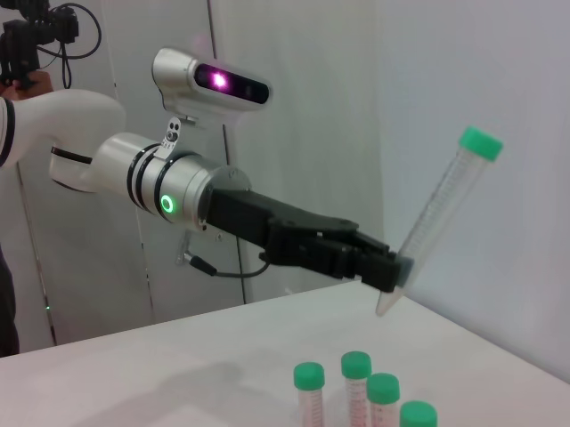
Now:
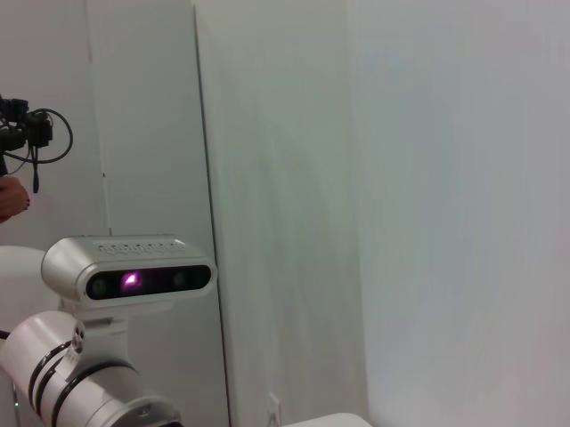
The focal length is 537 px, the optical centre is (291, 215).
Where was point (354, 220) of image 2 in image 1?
[369, 112]
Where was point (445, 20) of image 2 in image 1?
out of view
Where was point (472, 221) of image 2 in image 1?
[489, 85]
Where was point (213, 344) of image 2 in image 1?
[228, 247]
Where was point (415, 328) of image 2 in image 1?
[430, 195]
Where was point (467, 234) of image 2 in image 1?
[483, 98]
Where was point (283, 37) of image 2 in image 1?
out of view
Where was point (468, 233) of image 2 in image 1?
[484, 97]
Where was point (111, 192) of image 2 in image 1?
[124, 100]
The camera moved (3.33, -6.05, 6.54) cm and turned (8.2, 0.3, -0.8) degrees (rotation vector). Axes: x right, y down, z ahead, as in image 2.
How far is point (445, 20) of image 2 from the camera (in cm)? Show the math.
Same point in image 1: out of view, so can't triangulate
Depth: about 56.9 cm
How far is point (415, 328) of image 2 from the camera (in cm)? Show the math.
Same point in image 1: (430, 195)
Lens distortion: small
Without the rotation = (430, 195) rotated by (-8.2, -0.3, 0.8) degrees = (427, 274)
Shift in y = 274 - 328 = -54 px
Pixels from centre = 274 - 215 = 59 px
Depth = (focal length * move down - pixels from centre * move ahead) / shift = (537 * (-6.05) - 59 * 6.54) / (-54) = (-3248.85 - 385.86) / (-54) = -3634.71 / (-54) = 67.3 cm
